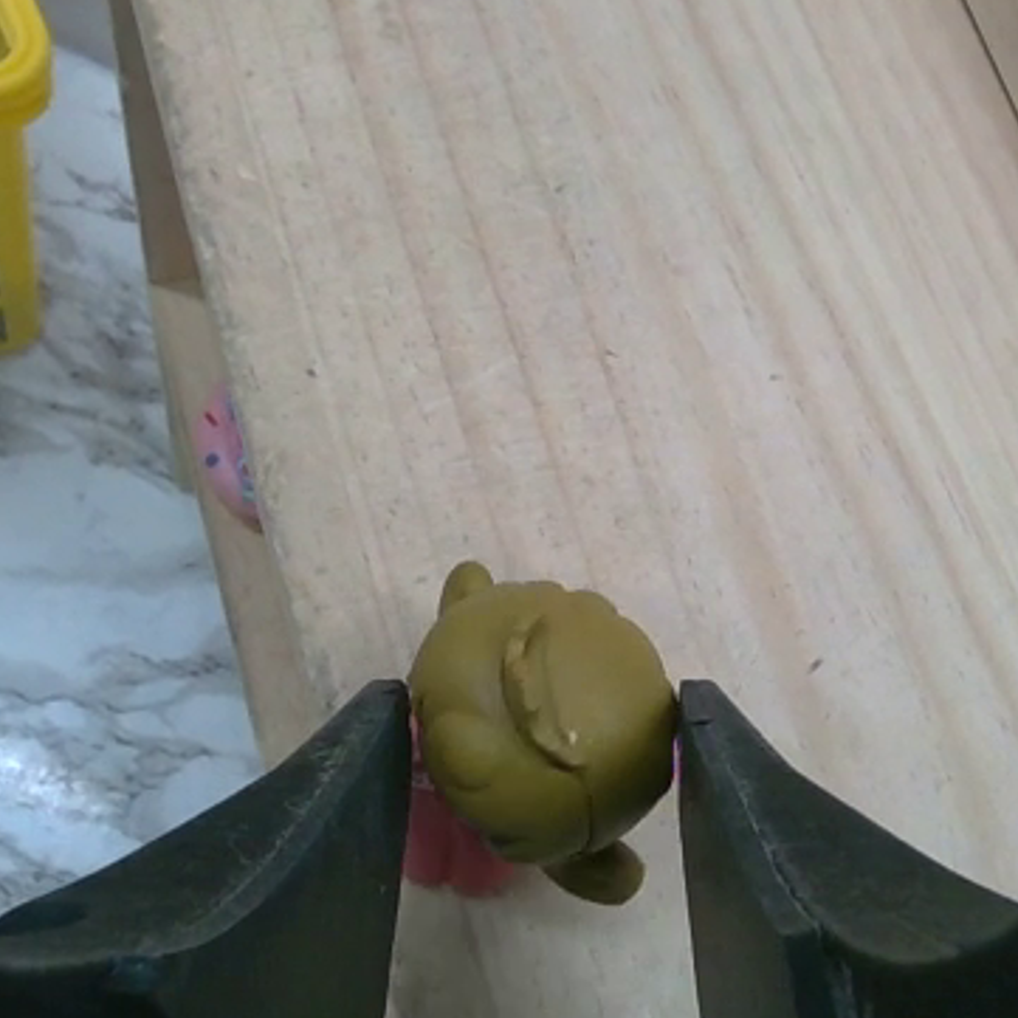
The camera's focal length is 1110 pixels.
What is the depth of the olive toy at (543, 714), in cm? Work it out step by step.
Real size ≈ 3.5 cm
Opposite edges: (502, 853), (581, 591)
Apparent size = √((581 - 502)² + (853 - 591)²) = 274 px
Distance from the camera = focal length × real size / apparent size = 1110 × 3.5 / 274 = 14.2 cm
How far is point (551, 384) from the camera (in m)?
0.200
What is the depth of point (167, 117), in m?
0.199
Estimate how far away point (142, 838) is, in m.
0.548
